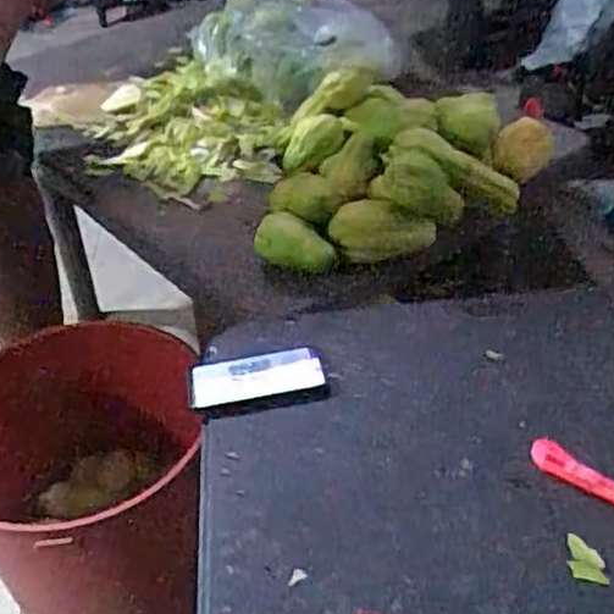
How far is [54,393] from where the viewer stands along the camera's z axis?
4.735ft

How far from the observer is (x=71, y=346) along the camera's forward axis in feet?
4.632

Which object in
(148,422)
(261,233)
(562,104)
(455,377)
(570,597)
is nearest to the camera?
(570,597)

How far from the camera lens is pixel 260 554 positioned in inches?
30.68

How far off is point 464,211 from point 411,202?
0.079 metres

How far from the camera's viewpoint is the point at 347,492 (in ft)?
2.734

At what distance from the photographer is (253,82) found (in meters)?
1.596

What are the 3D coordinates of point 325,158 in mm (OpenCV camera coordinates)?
(30, -251, 1339)

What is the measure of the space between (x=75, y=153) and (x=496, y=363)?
0.960m

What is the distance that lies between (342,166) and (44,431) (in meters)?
0.739

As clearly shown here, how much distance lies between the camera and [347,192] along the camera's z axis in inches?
46.61

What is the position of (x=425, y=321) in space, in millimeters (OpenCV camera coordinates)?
(155, 20, 1040)

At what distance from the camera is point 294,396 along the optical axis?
3.011 ft

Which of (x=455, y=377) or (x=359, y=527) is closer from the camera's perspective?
(x=359, y=527)

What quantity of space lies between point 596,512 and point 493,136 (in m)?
0.671

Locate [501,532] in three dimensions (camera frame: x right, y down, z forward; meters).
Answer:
(0.192, 0.224, 0.780)

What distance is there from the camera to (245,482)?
0.854 m

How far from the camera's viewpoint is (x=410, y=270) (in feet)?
3.667

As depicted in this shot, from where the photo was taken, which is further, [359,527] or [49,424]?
[49,424]

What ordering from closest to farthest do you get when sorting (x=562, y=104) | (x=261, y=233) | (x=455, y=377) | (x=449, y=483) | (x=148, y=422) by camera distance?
1. (x=449, y=483)
2. (x=455, y=377)
3. (x=261, y=233)
4. (x=148, y=422)
5. (x=562, y=104)

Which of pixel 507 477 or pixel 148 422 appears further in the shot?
pixel 148 422

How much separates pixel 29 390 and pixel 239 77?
74.9cm

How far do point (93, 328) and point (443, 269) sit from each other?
0.637 m
